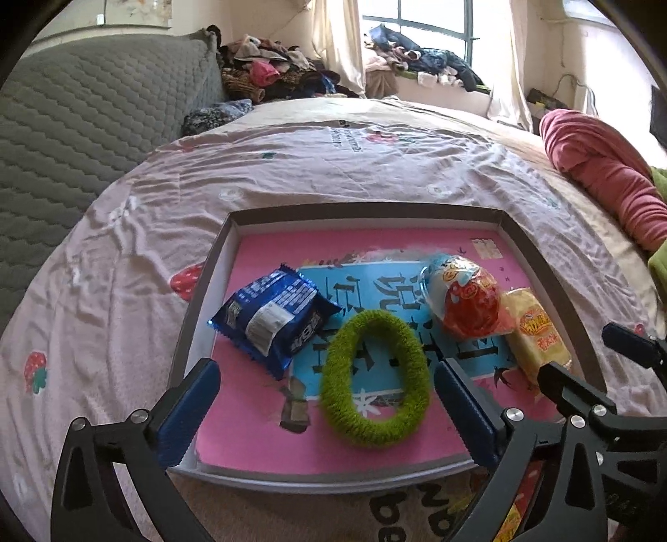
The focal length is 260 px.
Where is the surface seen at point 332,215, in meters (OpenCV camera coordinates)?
(0.003, -0.069, 0.248)

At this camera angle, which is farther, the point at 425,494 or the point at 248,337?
the point at 248,337

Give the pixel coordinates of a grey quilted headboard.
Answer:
(75,125)

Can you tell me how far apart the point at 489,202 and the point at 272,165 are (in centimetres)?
32.5

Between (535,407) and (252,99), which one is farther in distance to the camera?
(252,99)

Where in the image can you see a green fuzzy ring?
(375, 380)

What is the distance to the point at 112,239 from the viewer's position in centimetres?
27.1

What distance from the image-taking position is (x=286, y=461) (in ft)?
0.400

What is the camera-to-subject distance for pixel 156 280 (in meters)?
0.218

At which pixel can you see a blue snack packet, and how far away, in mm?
[273,321], 156 mm

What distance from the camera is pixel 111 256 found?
0.247 meters

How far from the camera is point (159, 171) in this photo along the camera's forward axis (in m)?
0.412

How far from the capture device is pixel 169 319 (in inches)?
7.46

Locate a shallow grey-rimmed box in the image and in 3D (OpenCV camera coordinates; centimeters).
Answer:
(200,292), at (-9.6, 0.5, 17.6)

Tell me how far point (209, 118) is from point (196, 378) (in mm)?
1043

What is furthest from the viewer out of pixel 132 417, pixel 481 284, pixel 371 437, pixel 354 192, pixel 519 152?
pixel 519 152

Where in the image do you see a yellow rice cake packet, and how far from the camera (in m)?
(538, 334), 0.136 m

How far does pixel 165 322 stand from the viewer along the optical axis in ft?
0.616

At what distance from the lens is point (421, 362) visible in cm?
14.1

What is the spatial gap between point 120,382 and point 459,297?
0.839 feet

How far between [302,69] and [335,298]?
1.751m

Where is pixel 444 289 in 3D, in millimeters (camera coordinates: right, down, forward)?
(72, 2, 149)
